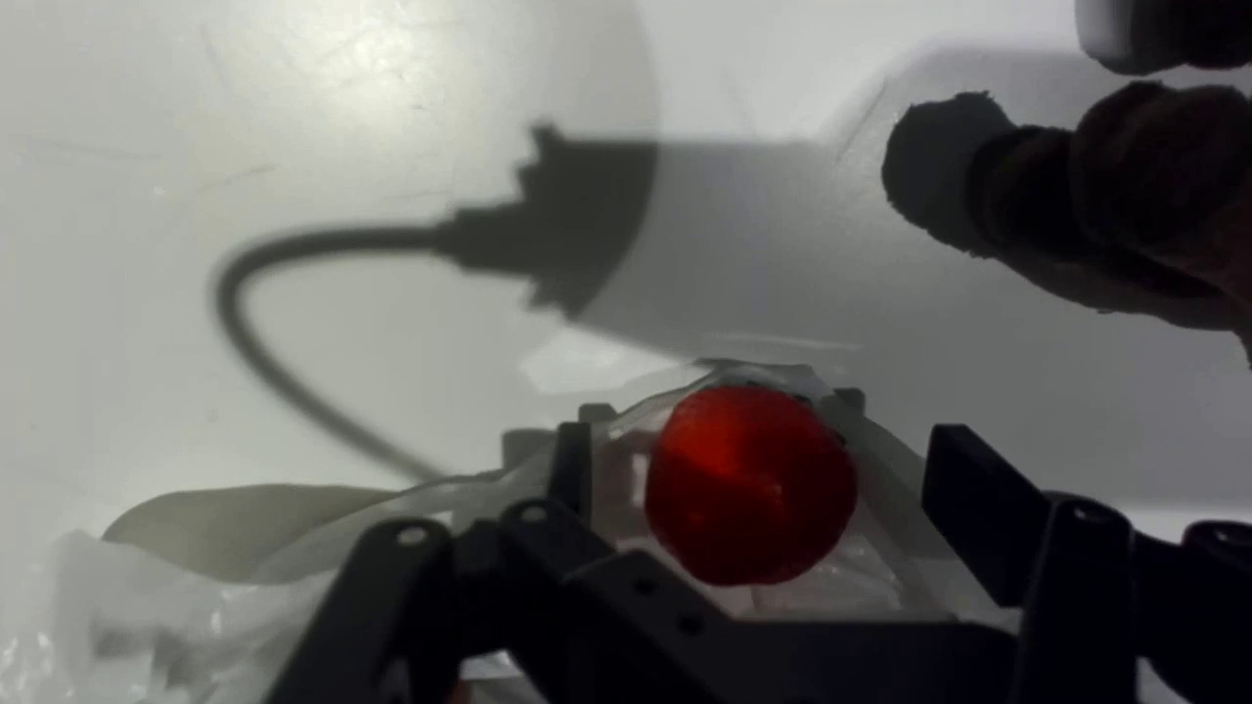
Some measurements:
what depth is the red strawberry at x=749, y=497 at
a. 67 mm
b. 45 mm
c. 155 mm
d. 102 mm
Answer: c. 155 mm
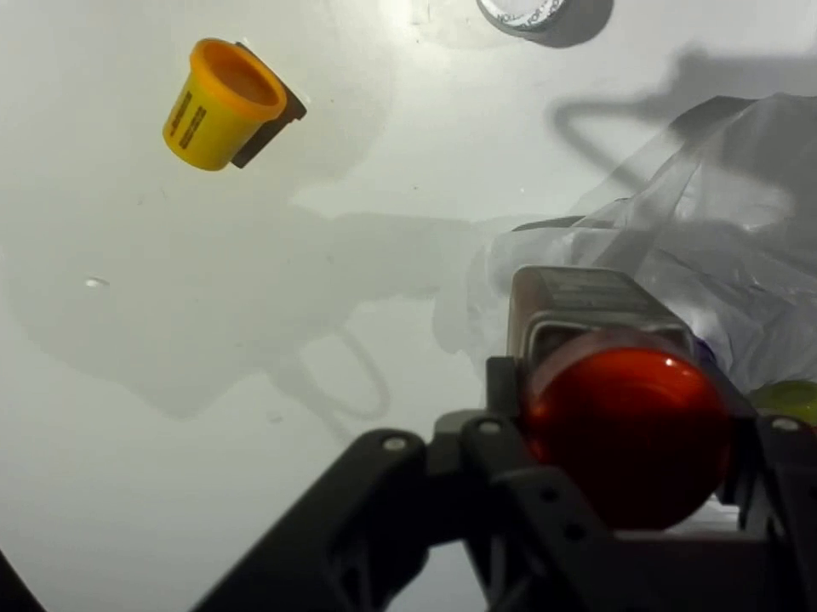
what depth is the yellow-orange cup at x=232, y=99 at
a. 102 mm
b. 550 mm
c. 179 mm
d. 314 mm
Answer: d. 314 mm
